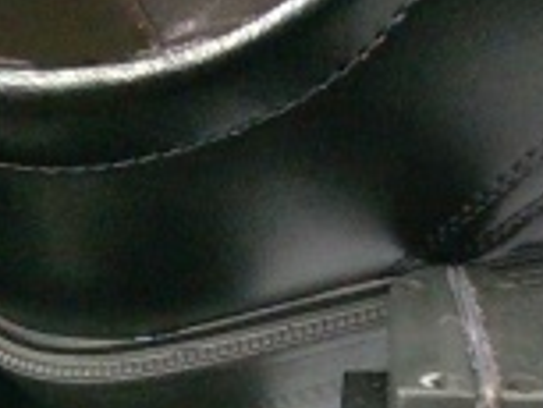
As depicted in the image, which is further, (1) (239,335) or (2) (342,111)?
(1) (239,335)

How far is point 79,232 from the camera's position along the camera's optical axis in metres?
0.12

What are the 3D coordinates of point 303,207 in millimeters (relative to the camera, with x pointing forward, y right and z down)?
(120, 5, 1)

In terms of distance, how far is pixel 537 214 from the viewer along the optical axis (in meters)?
0.12

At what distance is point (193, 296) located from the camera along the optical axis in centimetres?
13.5

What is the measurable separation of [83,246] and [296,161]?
0.117ft

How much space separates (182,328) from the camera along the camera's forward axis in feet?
0.46

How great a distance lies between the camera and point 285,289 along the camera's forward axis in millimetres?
121

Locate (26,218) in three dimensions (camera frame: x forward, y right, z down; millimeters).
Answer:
(117, -35, 2)

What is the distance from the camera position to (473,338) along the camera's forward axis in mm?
86

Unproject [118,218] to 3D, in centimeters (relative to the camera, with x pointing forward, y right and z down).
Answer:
(11.7, -2.2, 0.2)

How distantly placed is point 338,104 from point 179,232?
0.107 feet

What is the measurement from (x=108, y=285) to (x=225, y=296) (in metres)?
0.02

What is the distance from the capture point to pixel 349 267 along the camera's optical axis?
0.384 feet

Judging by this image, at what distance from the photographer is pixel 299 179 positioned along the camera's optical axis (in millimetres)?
115

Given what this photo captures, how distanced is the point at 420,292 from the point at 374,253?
0.043ft

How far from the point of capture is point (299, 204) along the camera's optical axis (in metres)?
0.12

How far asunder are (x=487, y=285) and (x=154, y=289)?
0.186 feet
